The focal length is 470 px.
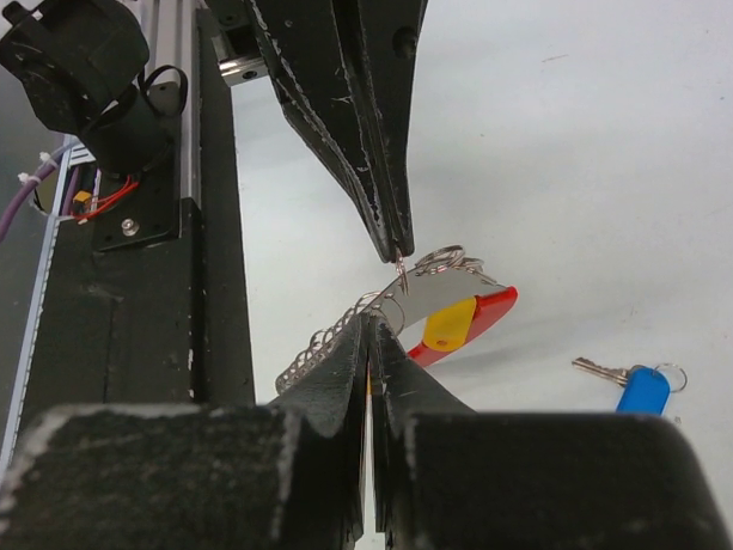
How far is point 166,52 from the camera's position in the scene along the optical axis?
52.2 centimetres

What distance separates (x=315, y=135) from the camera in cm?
18.8

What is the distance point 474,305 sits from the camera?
208 millimetres

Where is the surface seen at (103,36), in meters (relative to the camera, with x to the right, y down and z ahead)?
(-0.184, -0.167, 0.324)

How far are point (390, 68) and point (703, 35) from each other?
0.456m

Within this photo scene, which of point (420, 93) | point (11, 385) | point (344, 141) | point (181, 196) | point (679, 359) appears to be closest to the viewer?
point (344, 141)

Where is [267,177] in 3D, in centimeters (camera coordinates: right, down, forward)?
(-8.7, -8.5, 40.9)

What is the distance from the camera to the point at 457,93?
431mm

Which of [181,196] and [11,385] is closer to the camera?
[11,385]

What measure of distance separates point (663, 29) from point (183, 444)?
565mm

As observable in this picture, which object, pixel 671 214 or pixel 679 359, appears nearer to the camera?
pixel 679 359

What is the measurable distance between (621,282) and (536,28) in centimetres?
29.6

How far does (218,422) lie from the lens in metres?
0.034

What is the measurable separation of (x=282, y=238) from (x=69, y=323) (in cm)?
17.1

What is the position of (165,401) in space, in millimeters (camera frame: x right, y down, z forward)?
(-134, 84, 313)

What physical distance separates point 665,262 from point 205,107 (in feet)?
1.452

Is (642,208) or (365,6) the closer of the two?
(365,6)

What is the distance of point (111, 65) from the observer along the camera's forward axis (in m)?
0.333

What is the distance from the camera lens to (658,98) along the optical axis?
1.305ft

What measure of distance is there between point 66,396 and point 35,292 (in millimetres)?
103

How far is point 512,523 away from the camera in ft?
0.097

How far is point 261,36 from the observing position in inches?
5.61

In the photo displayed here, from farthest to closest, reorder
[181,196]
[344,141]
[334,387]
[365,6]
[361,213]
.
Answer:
[181,196], [361,213], [344,141], [365,6], [334,387]
